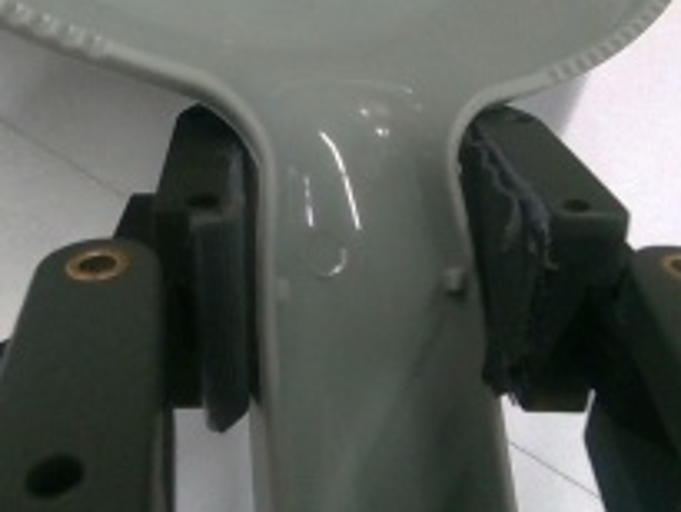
| measured depth of the point at column 416, row 34 (cm) | 12 |
| the point at column 327, row 510 depth from viewpoint (cm) | 8 |
| lens-to-point at column 387, row 407 distance (cm) | 9 |
| distance from camera to the point at column 519, row 317 (cm) | 8 |
| nearer to lens (the point at column 403, row 98 / the point at column 81, row 34) | point at column 81, row 34 |
| Euclidean distance the point at column 403, row 98 to the point at column 450, row 237 (cm) | 2 |
